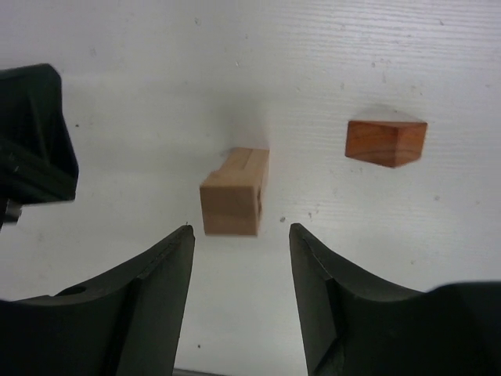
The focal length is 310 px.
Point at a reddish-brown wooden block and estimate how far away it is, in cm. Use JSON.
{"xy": [390, 144], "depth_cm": 21.9}
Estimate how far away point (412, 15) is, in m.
0.211
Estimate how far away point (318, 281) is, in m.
0.081
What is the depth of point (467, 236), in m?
0.264
